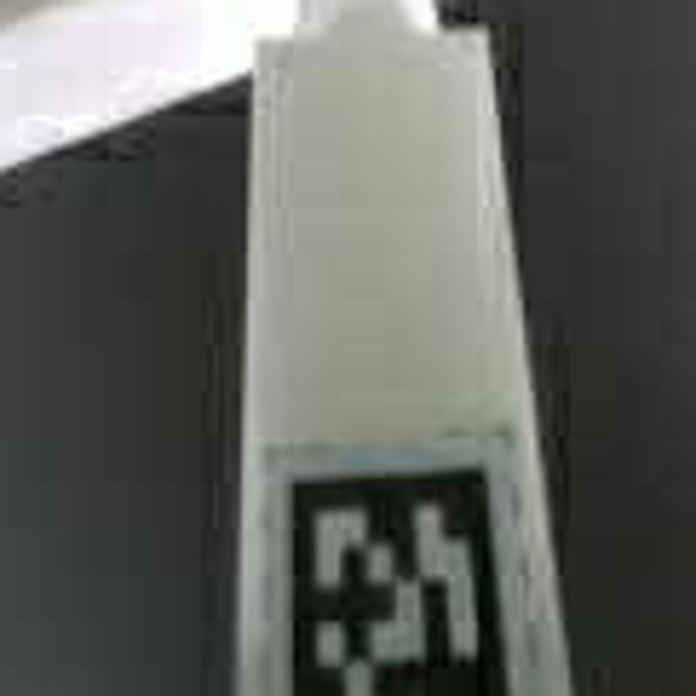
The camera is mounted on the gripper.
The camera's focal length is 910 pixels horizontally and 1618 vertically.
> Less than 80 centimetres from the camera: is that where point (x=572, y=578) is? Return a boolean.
true
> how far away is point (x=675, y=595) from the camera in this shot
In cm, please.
The camera is 35.3 centimetres from point (x=675, y=595).
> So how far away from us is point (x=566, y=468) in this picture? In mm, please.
324 millimetres.
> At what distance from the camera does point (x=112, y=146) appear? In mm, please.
Point (x=112, y=146) sits about 265 millimetres away.
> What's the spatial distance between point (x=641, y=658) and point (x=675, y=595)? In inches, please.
approx 0.9 inches
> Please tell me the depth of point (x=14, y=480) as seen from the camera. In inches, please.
It's roughly 12.2 inches from the lens.
